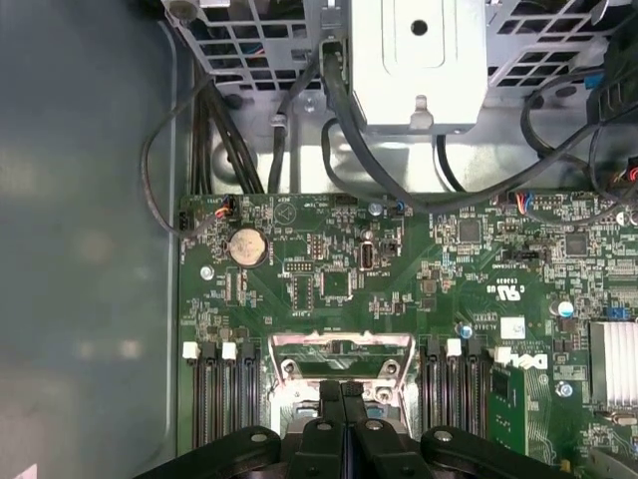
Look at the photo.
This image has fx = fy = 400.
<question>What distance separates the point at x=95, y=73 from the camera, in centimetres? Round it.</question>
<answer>Maybe 15 centimetres.</answer>
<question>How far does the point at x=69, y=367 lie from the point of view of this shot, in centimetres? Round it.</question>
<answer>Maybe 13 centimetres.</answer>
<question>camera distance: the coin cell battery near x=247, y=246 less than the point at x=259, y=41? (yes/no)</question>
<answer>No</answer>
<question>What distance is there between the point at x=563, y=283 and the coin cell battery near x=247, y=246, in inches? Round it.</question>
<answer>Roughly 7 inches.</answer>
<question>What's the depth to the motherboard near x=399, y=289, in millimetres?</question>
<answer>Somewhere near 217 millimetres.</answer>
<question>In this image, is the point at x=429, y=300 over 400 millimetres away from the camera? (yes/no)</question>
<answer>No</answer>
